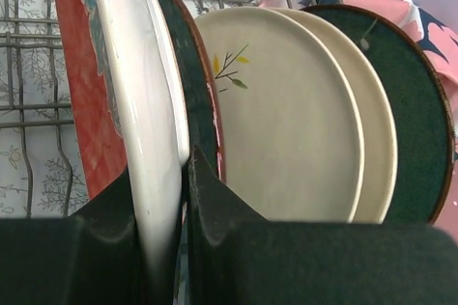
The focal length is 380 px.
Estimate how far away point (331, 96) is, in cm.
22.3
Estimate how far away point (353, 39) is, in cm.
27.9
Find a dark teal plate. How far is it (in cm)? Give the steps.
Location: (415, 93)
Opposite edges: (357, 8), (437, 215)
Span in pixels = sqrt((437 - 357)^2 + (215 - 8)^2) = 222 px
Physical span: about 14.5 cm
Distance from the camera = focal length * physical span / span in pixels = 380 * 14.5 / 222 = 24.8 cm
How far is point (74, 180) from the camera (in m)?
0.330
